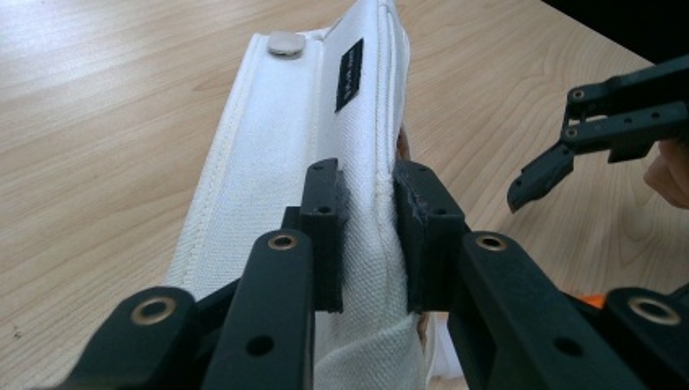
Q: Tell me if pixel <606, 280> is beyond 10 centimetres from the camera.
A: Yes.
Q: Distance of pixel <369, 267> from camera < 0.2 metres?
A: Yes.
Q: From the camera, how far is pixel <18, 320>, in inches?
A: 5.6 inches.
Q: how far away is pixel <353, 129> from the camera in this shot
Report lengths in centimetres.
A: 13.4 centimetres.
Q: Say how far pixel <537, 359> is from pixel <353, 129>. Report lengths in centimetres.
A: 10.1 centimetres.
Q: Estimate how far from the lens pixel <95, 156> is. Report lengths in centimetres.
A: 19.0 centimetres.
